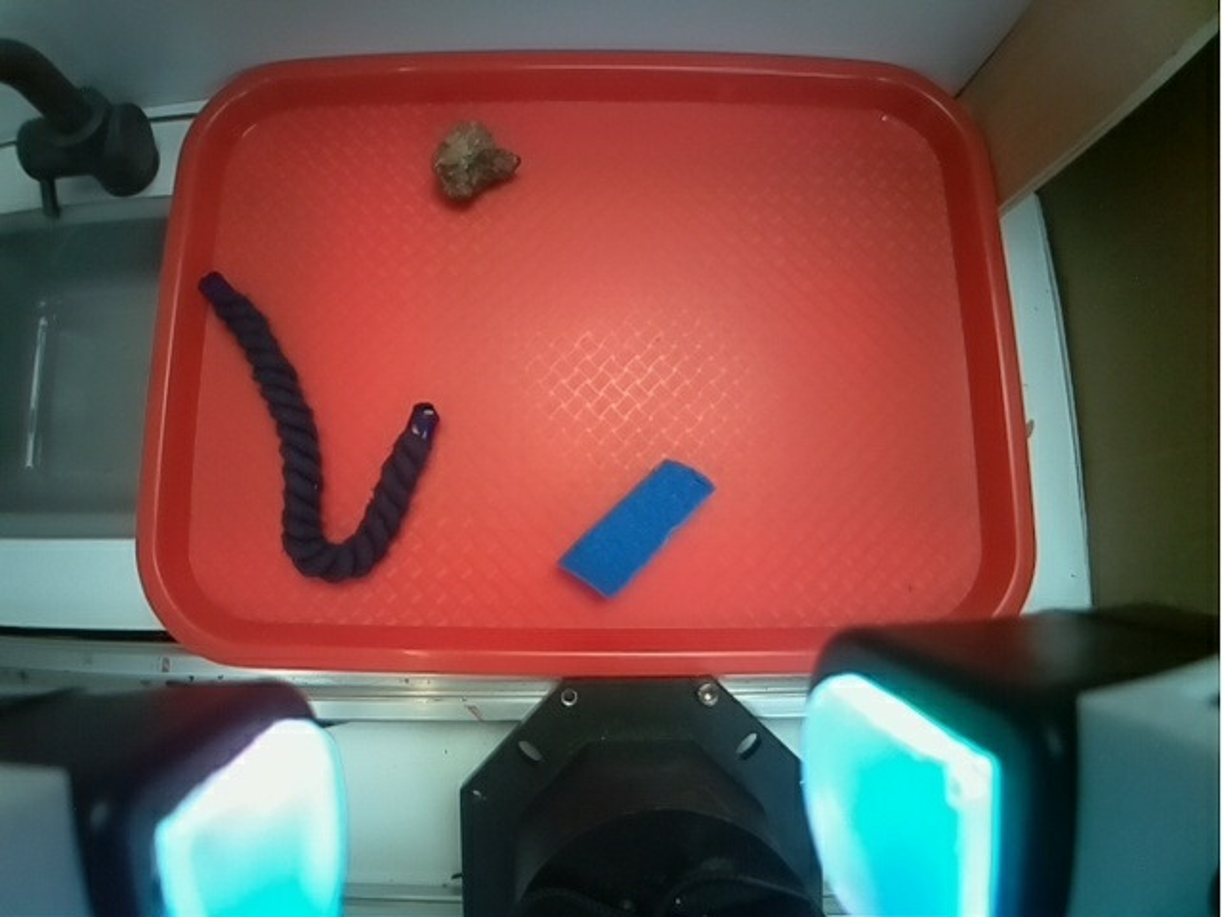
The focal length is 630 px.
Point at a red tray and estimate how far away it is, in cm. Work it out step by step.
Pixel: (802, 113)
Opposite edges: (153, 365), (1016, 365)
Span in pixels = 1016 − 153 = 863 px
Real span ≈ 39.9 cm
Depth = focal length × real span / span in pixels = 630 × 39.9 / 863 = 29.1 cm
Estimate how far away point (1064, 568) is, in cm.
28.7
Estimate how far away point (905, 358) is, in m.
0.295
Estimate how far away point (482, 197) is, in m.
0.303
